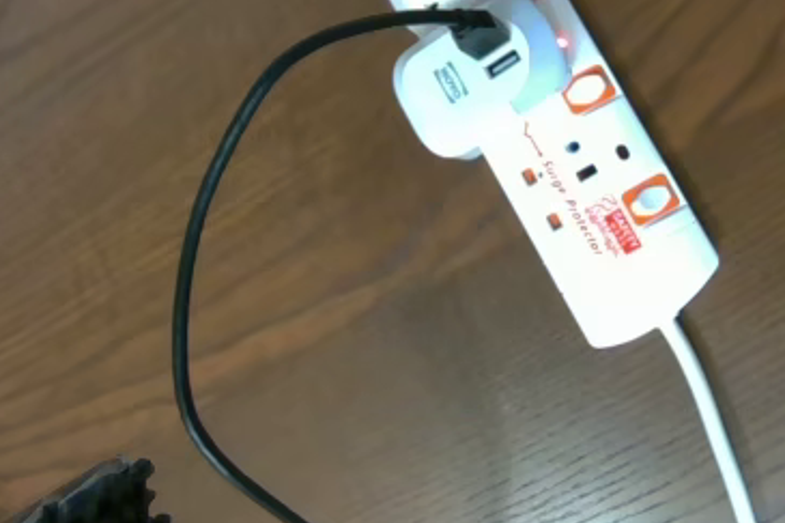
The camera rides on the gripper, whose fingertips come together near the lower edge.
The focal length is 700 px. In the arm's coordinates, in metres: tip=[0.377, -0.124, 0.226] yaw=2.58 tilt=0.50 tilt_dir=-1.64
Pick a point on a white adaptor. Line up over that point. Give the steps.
White adaptor: pixel (517, 102)
Spot straight below the gripper: (598, 329)
Offset right in the picture ≈ -0.029 m
Offset up in the picture ≈ 0.091 m
Picture right, in the arm's axes = (cos(yaw), sin(yaw)) = (cos(2.58), sin(2.58)) = (-0.846, 0.533)
Picture up, in the arm's axes = (-sin(yaw), cos(yaw)) = (-0.533, -0.846)
Move = offset right · picture right + offset up · picture up = -0.029 · (-0.846, 0.533) + 0.091 · (-0.533, -0.846) = (-0.024, -0.092) m
Target = tip + move = (0.377, -0.124) + (-0.024, -0.092) = (0.353, -0.216) m
Length of the move = √((-0.024)² + (-0.092)²) = 0.095 m
Already lined up (within 0.02 m)? 0.095 ≥ 0.02, so no
